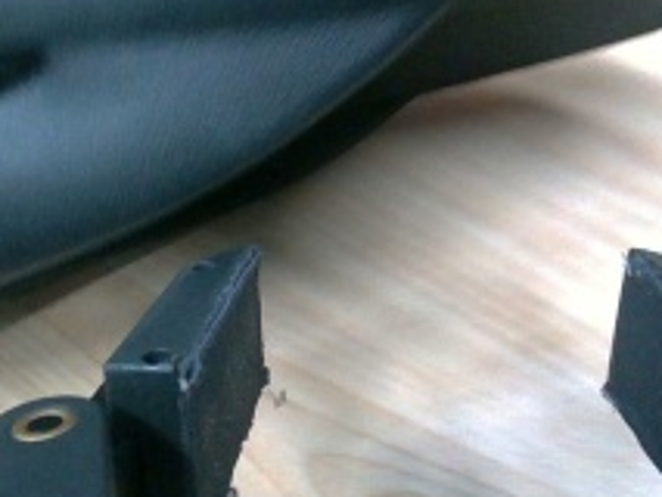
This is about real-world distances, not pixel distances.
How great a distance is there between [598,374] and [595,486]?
0.024 meters

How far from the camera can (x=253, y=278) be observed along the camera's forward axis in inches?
3.84

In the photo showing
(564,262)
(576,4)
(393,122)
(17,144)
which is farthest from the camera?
(393,122)

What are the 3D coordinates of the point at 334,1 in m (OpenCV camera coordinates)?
(0.001, -0.039, 0.109)

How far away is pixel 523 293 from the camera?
15.2cm

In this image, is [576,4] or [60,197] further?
[576,4]

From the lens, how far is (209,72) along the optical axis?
11.0 centimetres

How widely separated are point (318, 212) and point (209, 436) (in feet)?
0.337

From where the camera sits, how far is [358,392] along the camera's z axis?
14.3 centimetres

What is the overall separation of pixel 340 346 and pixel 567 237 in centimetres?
6.1

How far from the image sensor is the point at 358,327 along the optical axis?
15.2 cm

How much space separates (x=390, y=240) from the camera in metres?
0.166

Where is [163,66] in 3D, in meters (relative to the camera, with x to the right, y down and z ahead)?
(-0.026, -0.029, 0.110)

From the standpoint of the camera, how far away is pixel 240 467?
136mm

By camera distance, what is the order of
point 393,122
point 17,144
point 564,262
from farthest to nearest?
point 393,122 → point 564,262 → point 17,144

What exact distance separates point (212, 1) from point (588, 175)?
108 mm

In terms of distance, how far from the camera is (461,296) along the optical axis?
154mm

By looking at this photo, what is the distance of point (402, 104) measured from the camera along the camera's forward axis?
187mm

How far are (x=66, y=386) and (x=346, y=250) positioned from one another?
7.1cm

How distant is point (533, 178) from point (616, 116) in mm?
33

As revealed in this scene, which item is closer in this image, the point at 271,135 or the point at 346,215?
the point at 271,135

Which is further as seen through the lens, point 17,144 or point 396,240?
point 396,240

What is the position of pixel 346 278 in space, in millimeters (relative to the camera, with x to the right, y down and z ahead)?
(4, 7, 161)
